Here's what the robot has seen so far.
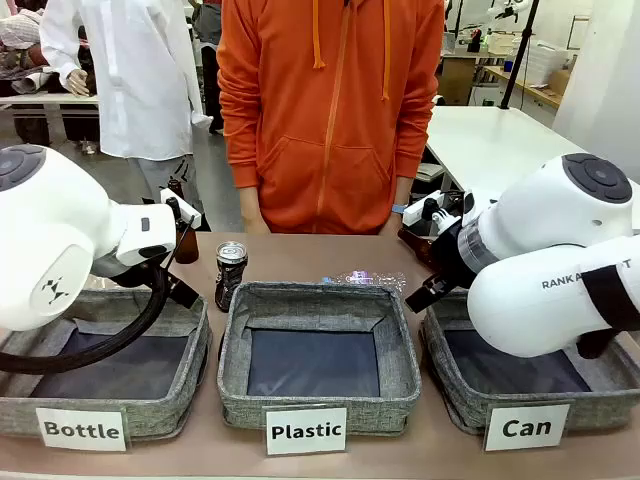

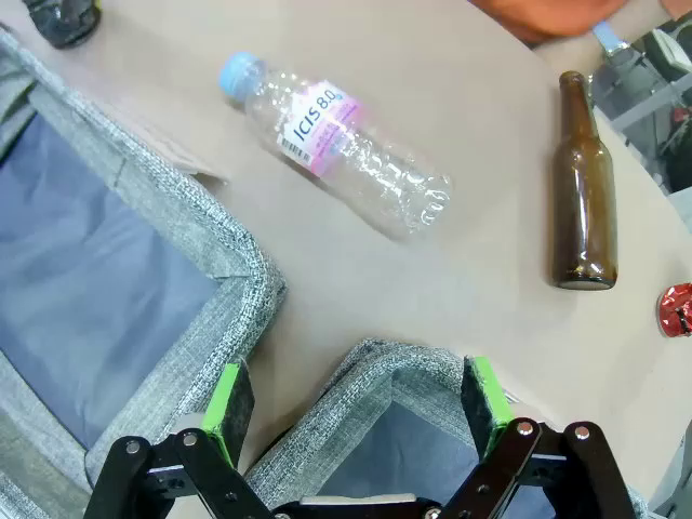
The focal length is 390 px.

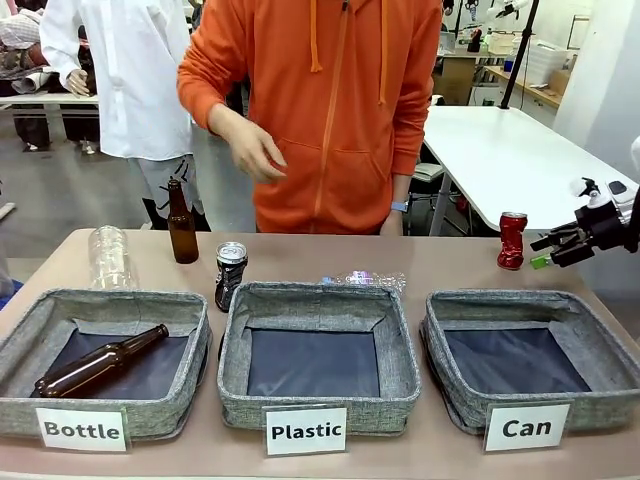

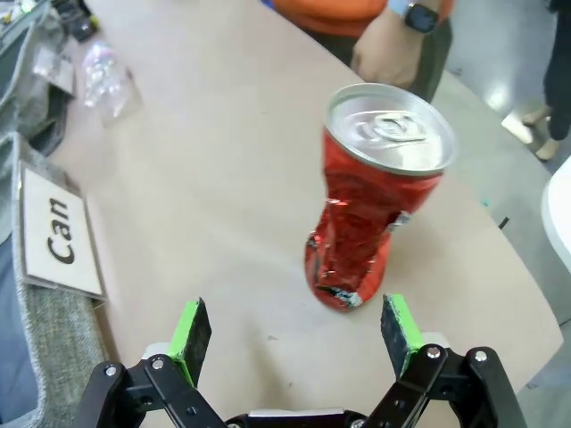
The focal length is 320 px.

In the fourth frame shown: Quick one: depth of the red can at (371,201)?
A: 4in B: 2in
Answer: A: 4in
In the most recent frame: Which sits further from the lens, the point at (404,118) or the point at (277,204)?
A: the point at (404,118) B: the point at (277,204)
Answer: B: the point at (277,204)
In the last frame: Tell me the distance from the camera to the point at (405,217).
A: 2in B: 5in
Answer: B: 5in
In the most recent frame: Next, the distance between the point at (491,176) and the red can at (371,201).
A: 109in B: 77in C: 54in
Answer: C: 54in
